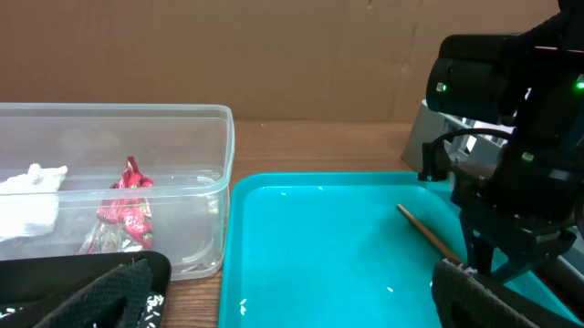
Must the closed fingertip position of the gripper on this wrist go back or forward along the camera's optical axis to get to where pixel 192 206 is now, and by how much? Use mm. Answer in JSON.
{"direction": "forward", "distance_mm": 140}

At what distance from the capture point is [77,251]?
240 millimetres

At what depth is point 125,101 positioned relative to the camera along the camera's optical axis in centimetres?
57.4

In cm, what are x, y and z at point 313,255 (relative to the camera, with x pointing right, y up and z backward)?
(2.1, -9.4, -30.9)

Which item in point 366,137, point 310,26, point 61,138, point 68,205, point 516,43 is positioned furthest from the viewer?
point 366,137

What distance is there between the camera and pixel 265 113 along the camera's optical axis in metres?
0.611

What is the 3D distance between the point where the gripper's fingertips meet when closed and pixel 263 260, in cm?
21.6

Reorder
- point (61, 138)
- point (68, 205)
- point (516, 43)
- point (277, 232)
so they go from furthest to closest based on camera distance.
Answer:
1. point (61, 138)
2. point (277, 232)
3. point (68, 205)
4. point (516, 43)

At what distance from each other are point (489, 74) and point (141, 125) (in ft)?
1.206

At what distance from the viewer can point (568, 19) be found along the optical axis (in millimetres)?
177

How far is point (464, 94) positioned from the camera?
23.2 centimetres

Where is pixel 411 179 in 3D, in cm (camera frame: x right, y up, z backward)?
(17.5, -2.2, -43.7)

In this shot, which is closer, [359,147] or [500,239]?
[500,239]

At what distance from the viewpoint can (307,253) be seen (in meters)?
0.311

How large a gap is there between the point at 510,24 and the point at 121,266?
2.439 ft

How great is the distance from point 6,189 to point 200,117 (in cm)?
20.6

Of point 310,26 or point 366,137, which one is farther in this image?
point 366,137

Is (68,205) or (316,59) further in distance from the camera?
(316,59)

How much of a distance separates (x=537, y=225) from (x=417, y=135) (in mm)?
288

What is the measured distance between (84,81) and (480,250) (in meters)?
0.668

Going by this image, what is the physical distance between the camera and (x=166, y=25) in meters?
0.509

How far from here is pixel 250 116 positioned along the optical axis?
612 mm

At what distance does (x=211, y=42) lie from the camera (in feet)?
1.740

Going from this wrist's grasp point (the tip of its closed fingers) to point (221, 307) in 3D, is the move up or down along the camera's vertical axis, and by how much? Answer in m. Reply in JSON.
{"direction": "down", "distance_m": 0.083}

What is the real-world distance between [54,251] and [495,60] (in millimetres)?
367

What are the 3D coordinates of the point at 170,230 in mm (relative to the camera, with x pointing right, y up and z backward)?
(-102, -54, -245)

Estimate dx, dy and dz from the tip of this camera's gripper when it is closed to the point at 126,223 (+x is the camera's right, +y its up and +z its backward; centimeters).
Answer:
(-13.2, -1.3, -13.9)
